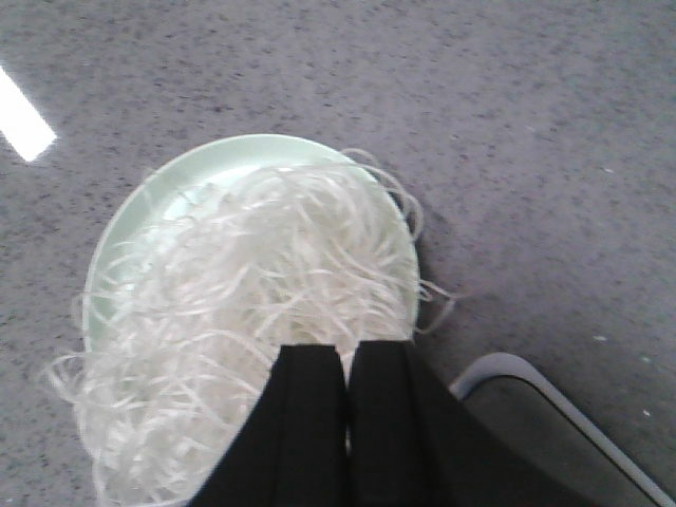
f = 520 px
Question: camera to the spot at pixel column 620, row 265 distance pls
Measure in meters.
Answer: About 0.289 meters from the camera.

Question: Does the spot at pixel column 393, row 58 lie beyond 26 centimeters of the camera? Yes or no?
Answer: yes

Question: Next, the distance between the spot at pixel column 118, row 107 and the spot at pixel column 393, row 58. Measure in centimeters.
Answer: It's about 17.9 centimeters.

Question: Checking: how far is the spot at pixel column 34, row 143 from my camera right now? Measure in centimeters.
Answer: About 33.8 centimeters.

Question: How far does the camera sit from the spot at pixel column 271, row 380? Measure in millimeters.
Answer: The spot at pixel column 271, row 380 sits about 93 millimeters away.

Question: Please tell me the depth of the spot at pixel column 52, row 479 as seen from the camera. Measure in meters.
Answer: Maybe 0.290 meters.

